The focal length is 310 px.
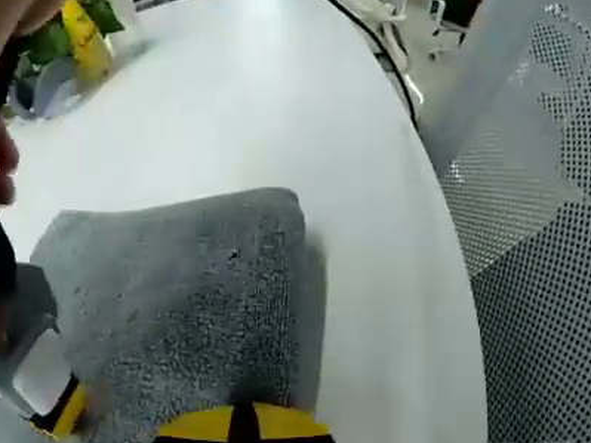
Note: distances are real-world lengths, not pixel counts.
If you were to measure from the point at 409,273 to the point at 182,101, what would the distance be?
0.280 meters

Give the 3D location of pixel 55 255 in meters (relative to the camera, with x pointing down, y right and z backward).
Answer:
(0.016, -0.143, -0.148)

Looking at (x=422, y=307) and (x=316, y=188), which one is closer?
(x=422, y=307)

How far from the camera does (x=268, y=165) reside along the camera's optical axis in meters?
0.216

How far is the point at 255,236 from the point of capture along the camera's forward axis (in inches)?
5.35

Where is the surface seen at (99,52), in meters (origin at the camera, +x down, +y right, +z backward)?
(-0.318, -0.329, -0.421)

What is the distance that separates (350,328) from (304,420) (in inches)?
2.21

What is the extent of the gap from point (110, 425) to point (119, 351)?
36mm

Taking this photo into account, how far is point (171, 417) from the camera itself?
0.337 feet

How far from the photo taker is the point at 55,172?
0.844ft

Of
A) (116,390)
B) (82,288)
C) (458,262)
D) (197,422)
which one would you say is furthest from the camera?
(458,262)

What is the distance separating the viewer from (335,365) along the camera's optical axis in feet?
0.415

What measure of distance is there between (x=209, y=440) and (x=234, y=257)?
3.04 inches

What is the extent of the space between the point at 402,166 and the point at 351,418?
6.39 inches

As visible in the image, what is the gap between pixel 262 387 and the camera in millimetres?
108

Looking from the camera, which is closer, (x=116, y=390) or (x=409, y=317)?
(x=116, y=390)

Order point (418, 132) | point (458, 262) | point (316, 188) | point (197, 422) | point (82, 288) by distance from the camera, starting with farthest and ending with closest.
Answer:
1. point (418, 132)
2. point (316, 188)
3. point (458, 262)
4. point (82, 288)
5. point (197, 422)

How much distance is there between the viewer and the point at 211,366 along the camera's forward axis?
113 mm

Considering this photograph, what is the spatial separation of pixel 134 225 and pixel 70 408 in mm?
100

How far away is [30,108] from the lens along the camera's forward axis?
1.278ft

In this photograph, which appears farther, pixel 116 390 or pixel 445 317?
pixel 445 317

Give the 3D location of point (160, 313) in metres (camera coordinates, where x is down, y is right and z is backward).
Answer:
(0.040, -0.059, -0.125)

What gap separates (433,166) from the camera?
225 millimetres
